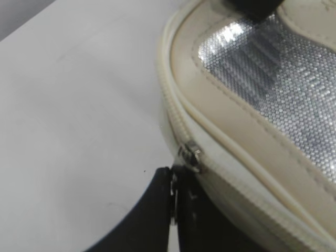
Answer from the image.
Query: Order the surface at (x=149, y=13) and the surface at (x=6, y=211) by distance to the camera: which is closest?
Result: The surface at (x=6, y=211)
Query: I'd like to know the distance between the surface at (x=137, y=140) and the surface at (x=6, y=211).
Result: 13.2 cm
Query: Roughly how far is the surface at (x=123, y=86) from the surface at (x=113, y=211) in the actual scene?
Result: 12.6 cm
